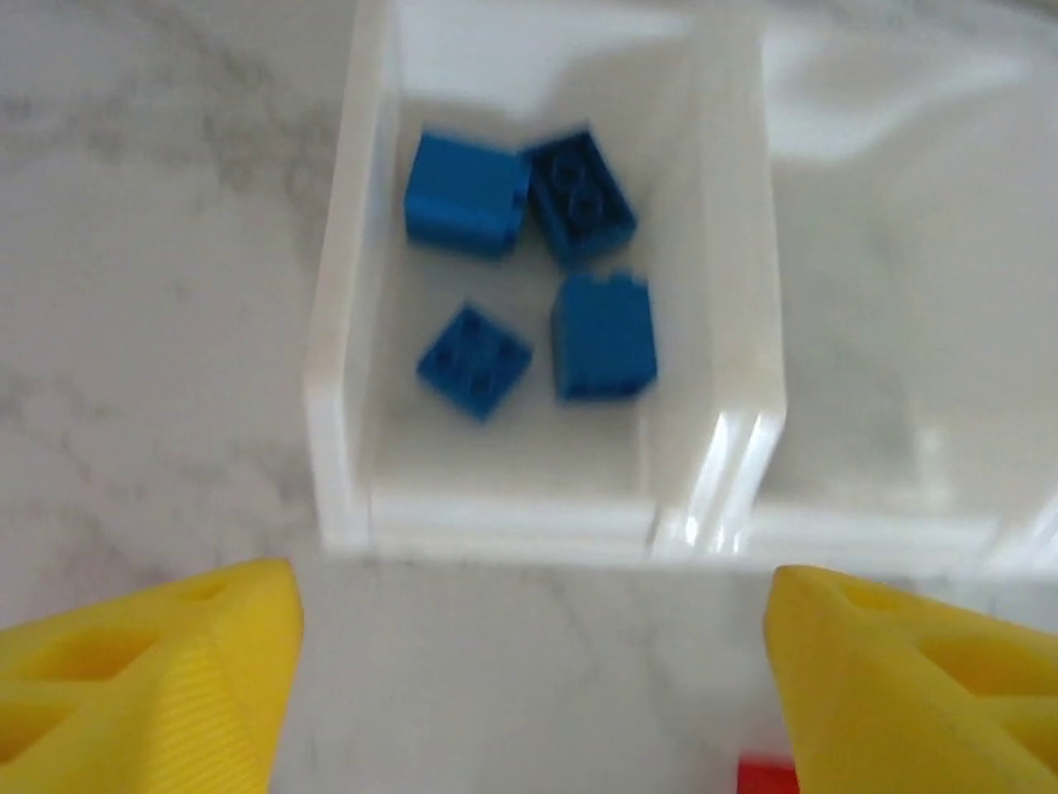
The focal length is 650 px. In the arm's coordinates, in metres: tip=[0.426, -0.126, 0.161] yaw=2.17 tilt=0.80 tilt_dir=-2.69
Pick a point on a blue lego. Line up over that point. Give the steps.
Blue lego: pixel (475, 363)
Going straight down, the gripper lands at: (473, 584)
Offset right in the picture ≈ -0.003 m
Offset up in the picture ≈ 0.076 m
Picture right, in the arm's axes = (cos(yaw), sin(yaw)) = (cos(2.17), sin(2.17)) = (-0.564, 0.826)
Picture up, in the arm's axes = (-sin(yaw), cos(yaw)) = (-0.826, -0.564)
Move = offset right × picture right + offset up × picture up = -0.003 × (-0.564, 0.826) + 0.076 × (-0.826, -0.564) = (-0.061, -0.045) m
New position = tip + move = (0.426, -0.126) + (-0.061, -0.045) = (0.365, -0.171) m
Distance to move = √((-0.061)² + (-0.045)²) = 0.076 m
Lined up to begin with (within 0.02 m)? 0.076 ≥ 0.02, so no
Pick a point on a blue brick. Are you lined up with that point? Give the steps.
Blue brick: pixel (586, 215)
Going straight down, the gripper lands at: (473, 584)
Offset right in the picture ≈ 0.038 m
Offset up in the picture ≈ 0.137 m
Picture right, in the arm's axes = (cos(yaw), sin(yaw)) = (cos(2.17), sin(2.17)) = (-0.564, 0.826)
Picture up, in the arm's axes = (-sin(yaw), cos(yaw)) = (-0.826, -0.564)
Move = offset right × picture right + offset up × picture up = 0.038 × (-0.564, 0.826) + 0.137 × (-0.826, -0.564) = (-0.135, -0.046) m
New position = tip + move = (0.426, -0.126) + (-0.135, -0.046) = (0.291, -0.172) m
Distance to move = √((-0.135)² + (-0.046)²) = 0.143 m
Lined up (within 0.02 m)? 0.143 ≥ 0.02, so no
